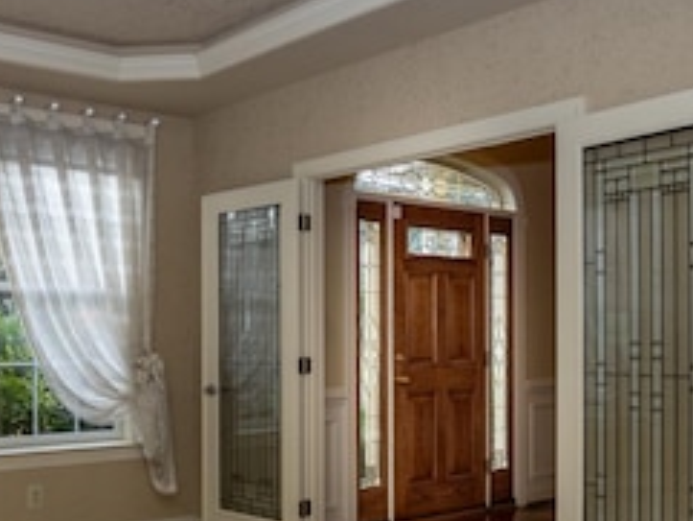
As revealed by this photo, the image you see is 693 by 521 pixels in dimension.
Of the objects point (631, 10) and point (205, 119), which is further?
point (205, 119)

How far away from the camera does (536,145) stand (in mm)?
6969

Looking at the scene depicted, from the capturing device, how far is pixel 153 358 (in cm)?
580

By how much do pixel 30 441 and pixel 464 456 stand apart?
308 cm

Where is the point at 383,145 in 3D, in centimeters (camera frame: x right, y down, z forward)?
(18, -57, 486)

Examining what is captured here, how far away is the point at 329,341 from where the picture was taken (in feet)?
19.9

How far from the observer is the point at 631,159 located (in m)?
3.68

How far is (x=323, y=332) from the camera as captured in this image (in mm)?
5704

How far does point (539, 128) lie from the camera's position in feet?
13.5

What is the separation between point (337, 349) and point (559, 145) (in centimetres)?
255

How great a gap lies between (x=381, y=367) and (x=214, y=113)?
2004mm

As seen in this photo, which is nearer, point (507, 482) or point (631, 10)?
point (631, 10)

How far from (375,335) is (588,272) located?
2811 mm

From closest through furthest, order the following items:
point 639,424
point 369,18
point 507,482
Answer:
point 639,424
point 369,18
point 507,482

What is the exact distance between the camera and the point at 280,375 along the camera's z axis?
17.7ft

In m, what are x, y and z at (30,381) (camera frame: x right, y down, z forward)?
(-1.87, 0.72, 5.53)

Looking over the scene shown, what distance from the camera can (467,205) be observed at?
7128 mm

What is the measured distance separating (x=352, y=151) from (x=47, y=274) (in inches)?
75.0

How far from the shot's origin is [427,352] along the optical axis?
6716mm

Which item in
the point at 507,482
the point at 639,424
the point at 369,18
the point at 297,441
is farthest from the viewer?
the point at 507,482

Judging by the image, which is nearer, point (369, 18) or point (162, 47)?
point (369, 18)

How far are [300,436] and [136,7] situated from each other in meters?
2.40

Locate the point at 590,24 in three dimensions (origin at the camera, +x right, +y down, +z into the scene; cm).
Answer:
(99, -95, 397)
